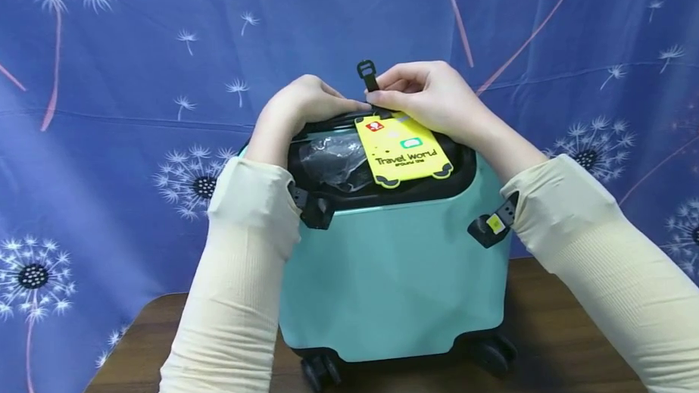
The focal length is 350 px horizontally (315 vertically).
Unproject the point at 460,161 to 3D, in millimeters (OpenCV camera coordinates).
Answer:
(106, -37, 333)

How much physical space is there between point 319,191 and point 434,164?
4.89 inches

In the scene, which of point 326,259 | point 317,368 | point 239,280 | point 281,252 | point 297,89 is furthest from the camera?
point 317,368

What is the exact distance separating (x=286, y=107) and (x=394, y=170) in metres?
0.110

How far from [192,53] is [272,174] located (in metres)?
0.311

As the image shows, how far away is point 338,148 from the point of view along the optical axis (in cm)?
33.1

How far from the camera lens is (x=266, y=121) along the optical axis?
0.982 ft

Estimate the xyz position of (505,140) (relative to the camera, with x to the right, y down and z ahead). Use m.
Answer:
(0.125, -0.050, 0.277)

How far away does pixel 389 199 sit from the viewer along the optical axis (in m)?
0.350

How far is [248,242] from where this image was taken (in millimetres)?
258

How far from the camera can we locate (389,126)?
34.3cm

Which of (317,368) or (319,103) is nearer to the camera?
(319,103)

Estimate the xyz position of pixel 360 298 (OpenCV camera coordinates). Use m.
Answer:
(0.014, 0.137, 0.425)

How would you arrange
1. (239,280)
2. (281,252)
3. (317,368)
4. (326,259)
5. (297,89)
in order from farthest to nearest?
(317,368) → (326,259) → (297,89) → (281,252) → (239,280)

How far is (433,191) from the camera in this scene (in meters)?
0.344

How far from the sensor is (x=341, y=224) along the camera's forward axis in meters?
0.368

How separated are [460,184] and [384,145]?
0.287 feet

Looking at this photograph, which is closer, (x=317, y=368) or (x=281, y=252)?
(x=281, y=252)

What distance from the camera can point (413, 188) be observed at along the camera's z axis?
0.344 metres

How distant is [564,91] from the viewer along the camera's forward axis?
1.673 feet

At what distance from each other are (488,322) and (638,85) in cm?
46.2

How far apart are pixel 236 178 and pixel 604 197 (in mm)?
262
